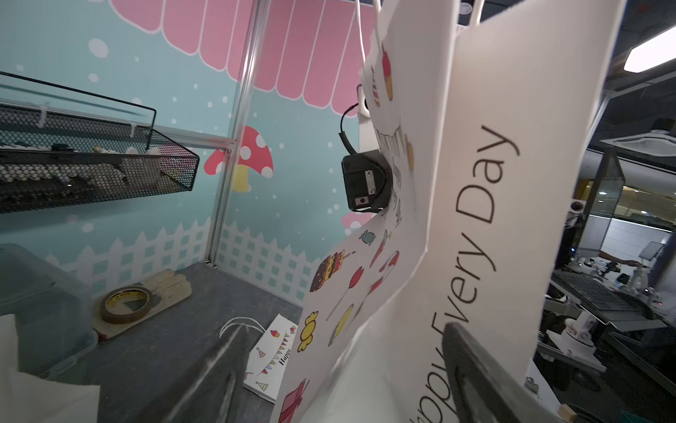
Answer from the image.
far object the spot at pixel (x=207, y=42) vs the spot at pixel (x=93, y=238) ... The spot at pixel (x=207, y=42).
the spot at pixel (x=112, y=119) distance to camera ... 19.5in.
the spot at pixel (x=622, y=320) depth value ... 21.8in.
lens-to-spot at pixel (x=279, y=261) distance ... 35.3in.
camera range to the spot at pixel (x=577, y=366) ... 38.7in.
